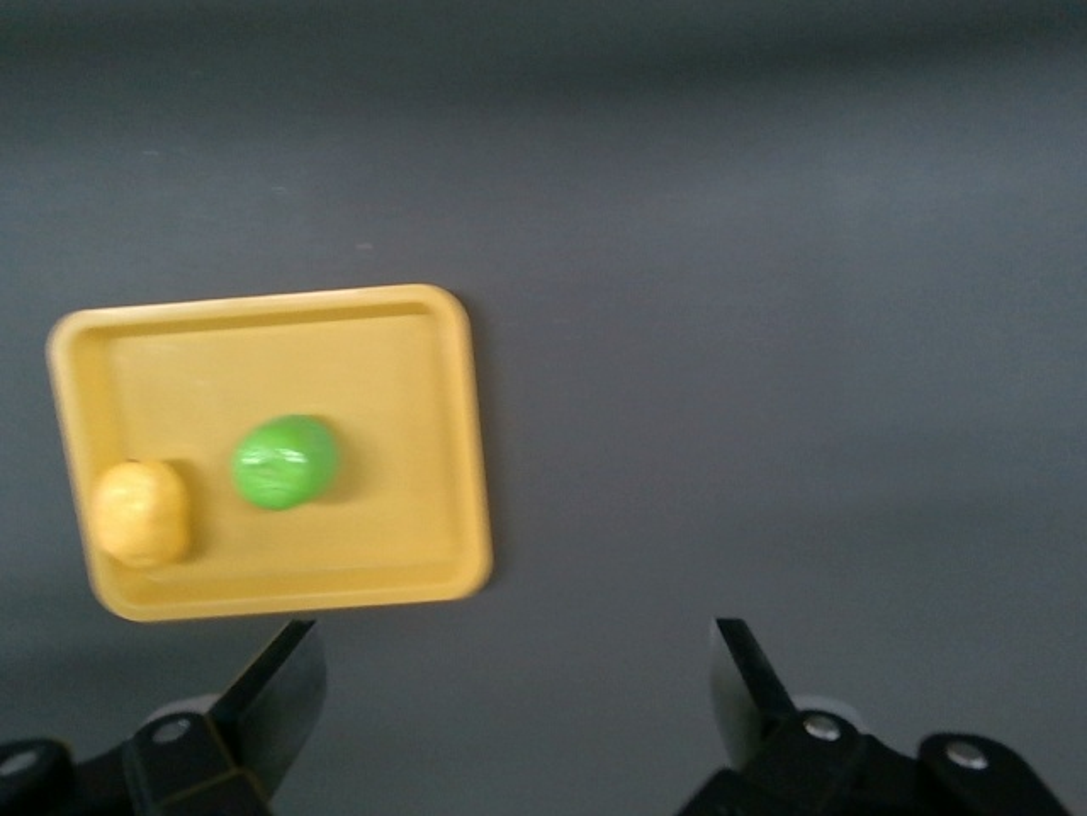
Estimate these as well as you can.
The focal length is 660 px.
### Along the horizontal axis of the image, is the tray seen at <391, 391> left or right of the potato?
right

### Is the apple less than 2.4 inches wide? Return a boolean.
false

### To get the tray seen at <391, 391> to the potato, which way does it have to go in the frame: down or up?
down

